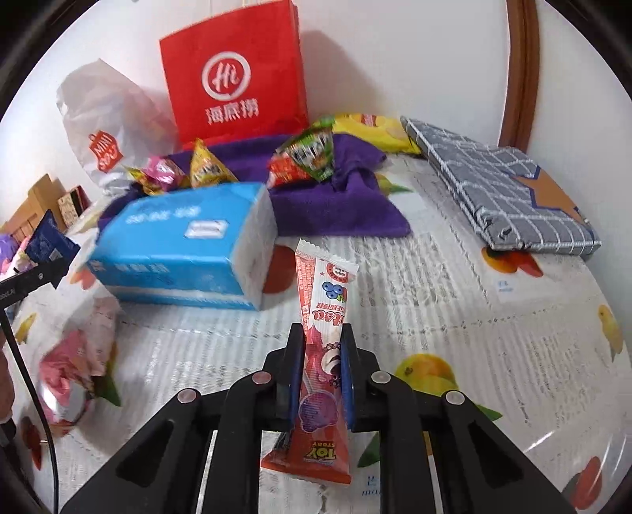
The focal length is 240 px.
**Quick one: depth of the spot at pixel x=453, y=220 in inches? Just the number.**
9

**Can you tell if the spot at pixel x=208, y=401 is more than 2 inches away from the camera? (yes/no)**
yes

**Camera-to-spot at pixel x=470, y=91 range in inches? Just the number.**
13

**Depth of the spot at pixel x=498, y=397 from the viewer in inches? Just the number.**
4

